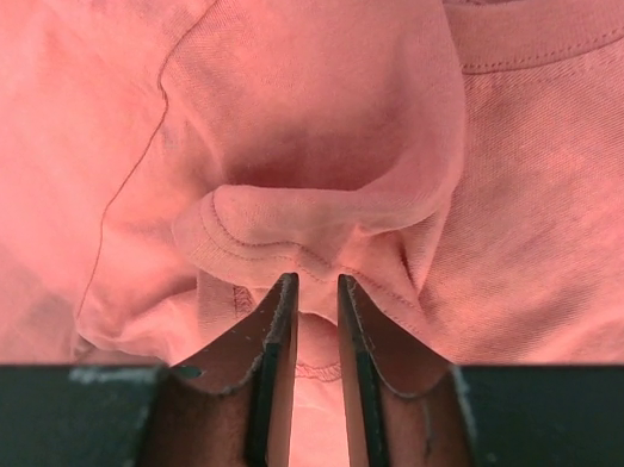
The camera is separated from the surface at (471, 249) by 15.6 cm.
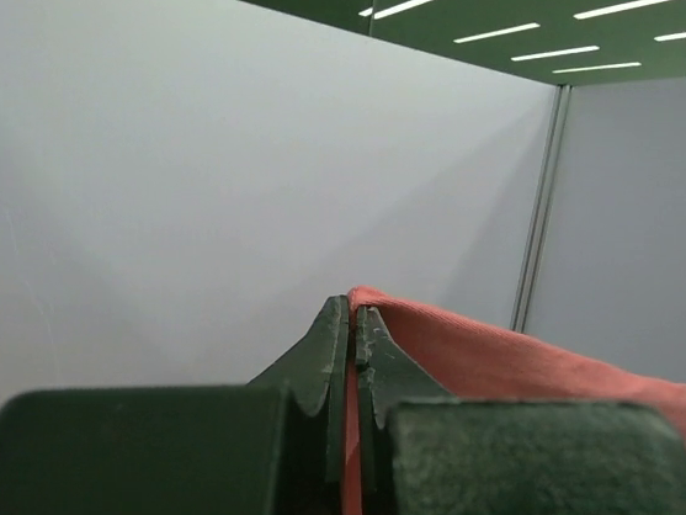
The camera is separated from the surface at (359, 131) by 87.5 cm.
